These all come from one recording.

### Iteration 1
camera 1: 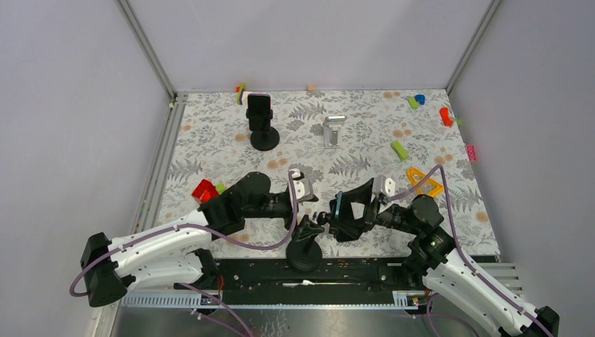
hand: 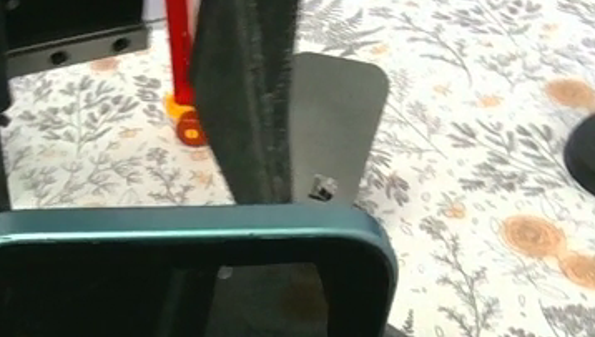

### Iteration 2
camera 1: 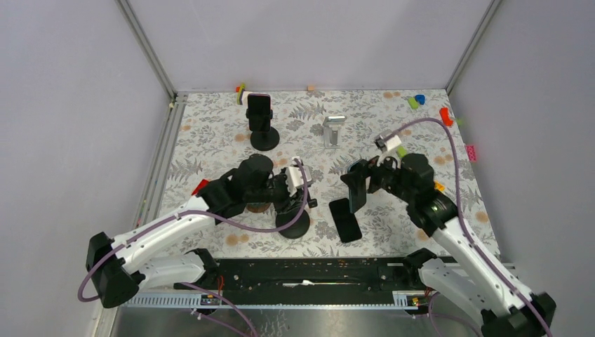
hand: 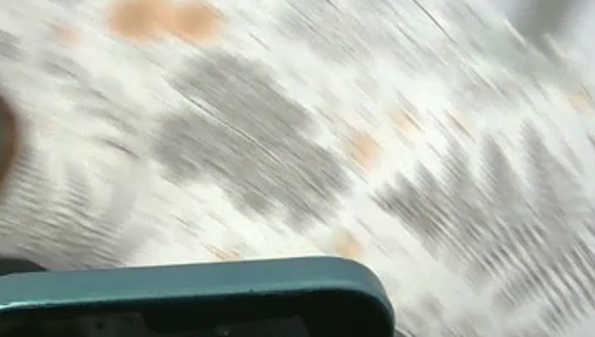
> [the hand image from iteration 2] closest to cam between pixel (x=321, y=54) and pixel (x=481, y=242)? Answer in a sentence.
It's pixel (x=481, y=242).
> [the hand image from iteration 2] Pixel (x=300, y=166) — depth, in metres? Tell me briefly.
0.406m, roughly.
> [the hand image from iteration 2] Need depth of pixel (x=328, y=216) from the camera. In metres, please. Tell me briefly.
About 0.391m from the camera.
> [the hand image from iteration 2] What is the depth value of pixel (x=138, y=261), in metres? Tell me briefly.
Estimated at 0.405m.
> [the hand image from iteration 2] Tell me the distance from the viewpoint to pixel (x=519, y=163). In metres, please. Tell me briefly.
Looks like 0.390m.
